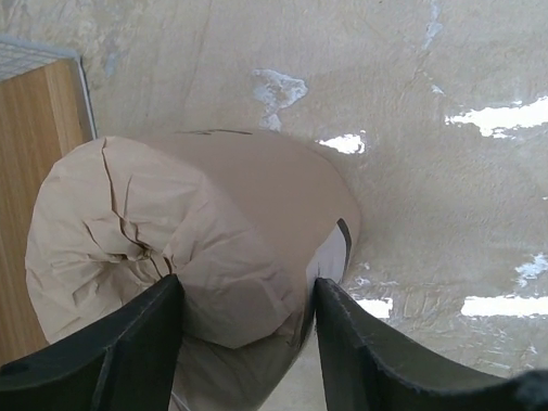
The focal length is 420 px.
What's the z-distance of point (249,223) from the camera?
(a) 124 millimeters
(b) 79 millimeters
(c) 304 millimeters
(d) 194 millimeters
a
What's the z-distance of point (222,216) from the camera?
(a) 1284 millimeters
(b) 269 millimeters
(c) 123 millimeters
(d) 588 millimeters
c
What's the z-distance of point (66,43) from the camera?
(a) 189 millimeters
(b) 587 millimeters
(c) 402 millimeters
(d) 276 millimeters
d
